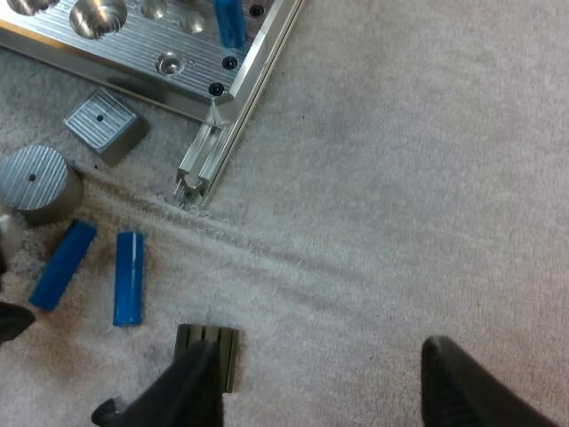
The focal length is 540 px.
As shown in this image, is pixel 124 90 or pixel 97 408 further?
pixel 124 90

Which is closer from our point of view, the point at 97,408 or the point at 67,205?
the point at 97,408

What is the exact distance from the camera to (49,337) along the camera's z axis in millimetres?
374

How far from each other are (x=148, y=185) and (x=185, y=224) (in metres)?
0.04

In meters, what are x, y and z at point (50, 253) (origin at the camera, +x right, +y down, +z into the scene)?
(-0.173, 0.023, 0.392)

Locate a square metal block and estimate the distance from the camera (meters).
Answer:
[105,124], 0.391 meters

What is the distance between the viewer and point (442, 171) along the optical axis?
0.41 m

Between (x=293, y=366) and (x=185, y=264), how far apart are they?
106mm

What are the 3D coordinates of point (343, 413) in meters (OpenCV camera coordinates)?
(0.034, 0.126, 0.359)

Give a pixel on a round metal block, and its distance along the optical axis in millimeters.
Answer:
(36, 182), 379 millimeters

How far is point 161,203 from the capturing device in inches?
15.86

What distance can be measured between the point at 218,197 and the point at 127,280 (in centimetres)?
8.9

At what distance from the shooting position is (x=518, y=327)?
1.229 ft

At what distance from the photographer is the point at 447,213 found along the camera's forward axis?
15.75 inches

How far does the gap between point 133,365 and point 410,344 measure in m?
0.19

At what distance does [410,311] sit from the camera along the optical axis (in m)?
0.38

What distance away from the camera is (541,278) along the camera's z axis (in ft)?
1.26

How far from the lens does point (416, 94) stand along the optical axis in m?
0.43
